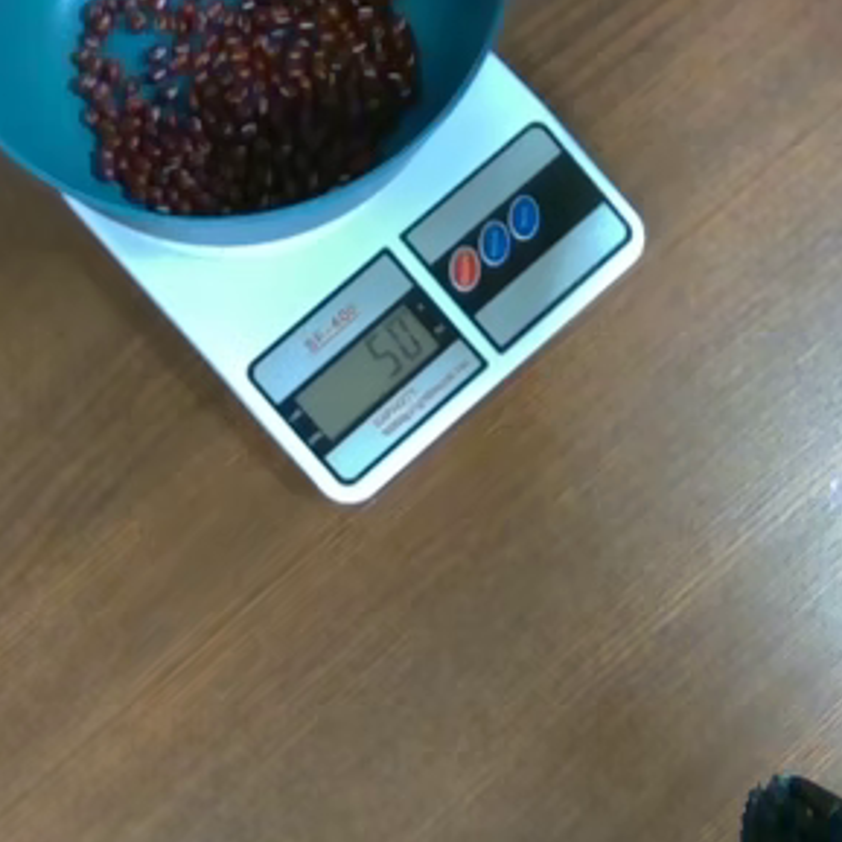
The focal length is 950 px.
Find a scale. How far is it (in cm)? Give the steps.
Location: (365, 321)
Opposite edges: (209, 361), (525, 85)
Size in pixels = sqrt((525 - 209)**2 + (361 - 85)**2) = 420 px
Actual size ~ 15.2 cm
Depth = focal length * actual size / size in pixels = 950 * 15.2 / 420 = 34.4 cm
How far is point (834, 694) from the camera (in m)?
0.338
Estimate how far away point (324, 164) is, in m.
0.319
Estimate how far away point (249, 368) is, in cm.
33.3
